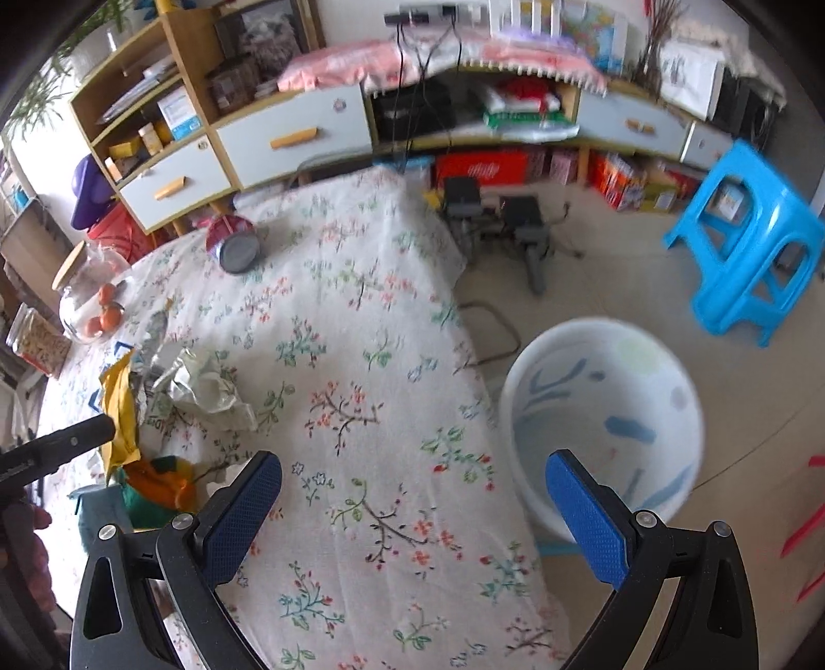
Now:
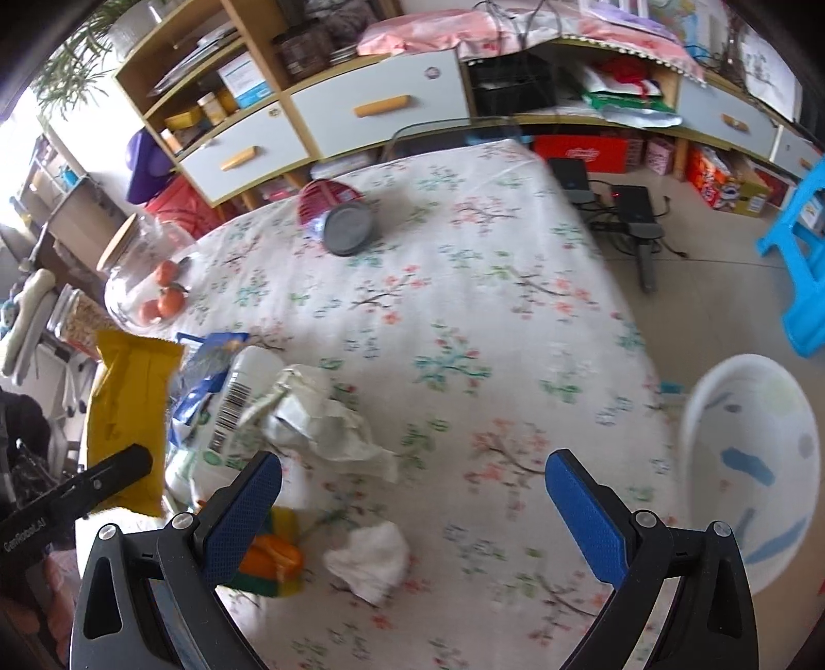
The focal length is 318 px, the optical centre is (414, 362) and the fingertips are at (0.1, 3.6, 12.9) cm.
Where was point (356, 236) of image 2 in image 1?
[246, 258]
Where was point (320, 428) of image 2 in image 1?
[199, 386]
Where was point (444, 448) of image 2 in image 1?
[291, 405]
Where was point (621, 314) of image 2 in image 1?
[439, 298]
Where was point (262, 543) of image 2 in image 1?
[168, 480]
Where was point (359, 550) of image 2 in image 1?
[229, 480]
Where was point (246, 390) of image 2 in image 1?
[161, 369]
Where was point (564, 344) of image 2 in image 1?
[385, 323]
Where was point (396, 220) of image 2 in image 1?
[278, 243]
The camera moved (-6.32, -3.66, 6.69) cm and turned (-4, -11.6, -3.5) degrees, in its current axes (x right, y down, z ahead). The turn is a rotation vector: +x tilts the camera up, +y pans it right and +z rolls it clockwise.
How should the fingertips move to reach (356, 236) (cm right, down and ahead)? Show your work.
Same point in image 1: (246, 258)
Lens distortion: too large to triangulate
Depth ≈ 25.2 cm
Right of the camera ≈ -4.9 cm
Down from the camera ≈ -10.7 cm
Offset = (right, down, depth) − fingertips = (-4.9, -10.7, 25.2) − (0.1, 3.6, 12.9) = (-5.0, -14.3, 12.3) cm
Would closing now pinch that exact spot? no
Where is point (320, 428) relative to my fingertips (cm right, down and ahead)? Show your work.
Same point in image 1: (199, 386)
Lens distortion: significant, but it mostly cancels in the depth
With the camera's turn undone = (199, 386) rotated by (4, 11.6, 3.5) degrees = (282, 352)
Shift in y = 352 − 428 = -76 px
Pixels from centre = 352 − 362 = -10 px
Depth = (focal length × move down − pixels from centre × move ahead) / shift = (318 × (-3.66) − (-10) × 6.69) / (-76) = (-1163.88 − (-66.9)) / (-76) = -1096.98 / (-76) = 14.4 cm
Right of the camera ≈ -4.4 cm
Down from the camera ≈ 3.1 cm
Offset = (right, down, depth) − fingertips = (-4.4, 3.1, 14.4) − (0.1, 3.6, 12.9) = (-4.5, -0.5, 1.5) cm
Would closing now pinch that exact spot? maybe
